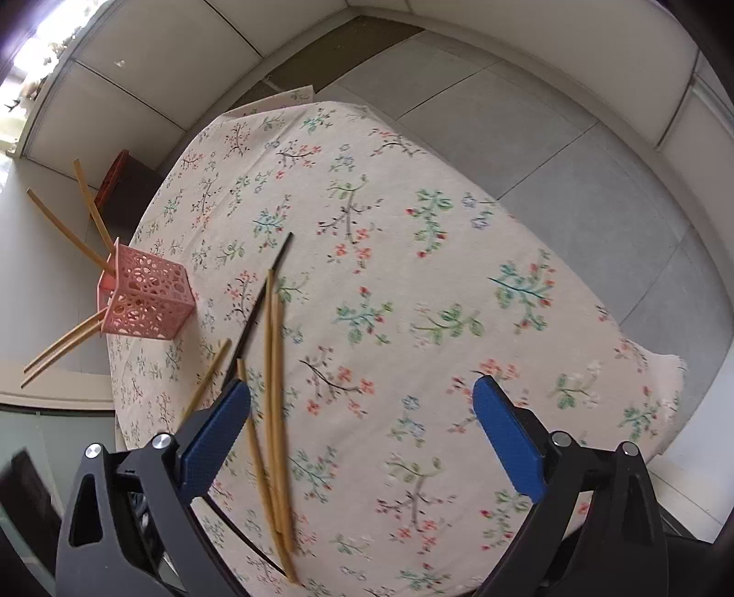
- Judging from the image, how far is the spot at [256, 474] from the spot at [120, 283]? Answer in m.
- 0.214 m
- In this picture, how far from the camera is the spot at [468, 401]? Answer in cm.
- 16.0 cm
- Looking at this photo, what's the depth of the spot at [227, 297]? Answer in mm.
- 255 mm
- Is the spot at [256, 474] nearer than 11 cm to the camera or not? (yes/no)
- no
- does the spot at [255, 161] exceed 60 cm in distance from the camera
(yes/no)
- no
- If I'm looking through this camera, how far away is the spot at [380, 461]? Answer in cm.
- 17.4 cm
